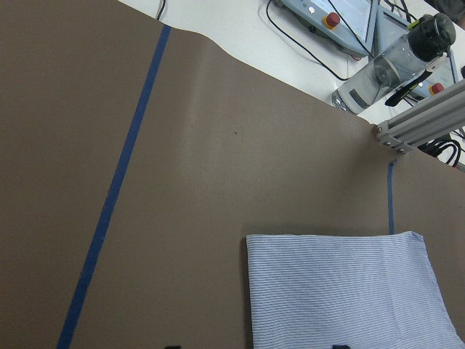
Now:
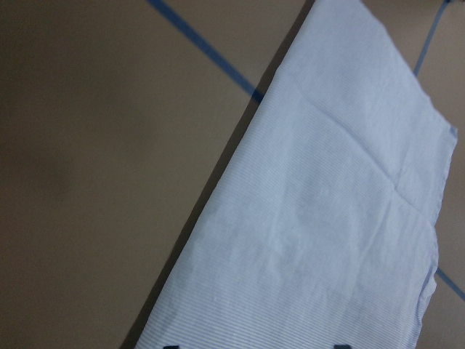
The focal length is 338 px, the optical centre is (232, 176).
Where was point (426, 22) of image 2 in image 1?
[380, 194]
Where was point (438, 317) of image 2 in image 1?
out of view
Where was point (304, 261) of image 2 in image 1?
out of view
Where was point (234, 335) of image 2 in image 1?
out of view
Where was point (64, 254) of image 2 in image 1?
out of view
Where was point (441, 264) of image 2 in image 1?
out of view
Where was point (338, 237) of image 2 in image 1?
out of view
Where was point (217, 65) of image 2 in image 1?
out of view
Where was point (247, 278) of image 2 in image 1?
out of view
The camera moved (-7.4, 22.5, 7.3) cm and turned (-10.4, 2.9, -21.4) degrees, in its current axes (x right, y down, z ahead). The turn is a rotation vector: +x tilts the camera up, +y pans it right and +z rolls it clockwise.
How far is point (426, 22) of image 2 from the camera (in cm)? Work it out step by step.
In image 1: (380, 194)
Lens distortion: small
With the camera's turn undone = (380, 194) rotated by (10.4, -2.9, 21.4) degrees = (354, 183)
Disparity in y = 183 - 22 = 161 px
Pixels from centre = 183 - 176 = 7 px
Depth = (focal length · move down - pixels from centre · move ahead) / disparity = (338 · 22.5 - 7 · 7.3) / 161 = (7605 - 51.1) / 161 = 7553.9 / 161 = 46.9 cm
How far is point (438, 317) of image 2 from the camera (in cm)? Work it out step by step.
In image 1: out of view, so can't triangulate
Depth ≈ 49.7 cm
